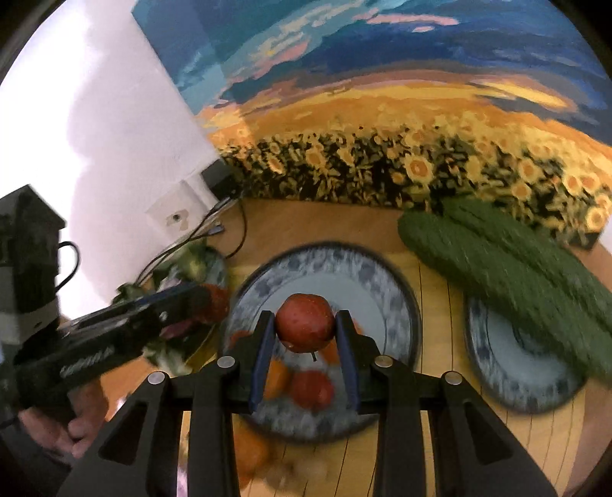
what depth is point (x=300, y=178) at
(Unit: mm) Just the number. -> 284
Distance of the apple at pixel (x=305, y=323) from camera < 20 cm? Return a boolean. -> true
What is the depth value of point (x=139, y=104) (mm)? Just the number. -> 219
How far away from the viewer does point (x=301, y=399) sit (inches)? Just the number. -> 5.4
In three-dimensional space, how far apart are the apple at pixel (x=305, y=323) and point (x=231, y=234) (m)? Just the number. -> 0.265
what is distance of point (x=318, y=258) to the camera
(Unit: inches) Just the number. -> 8.9
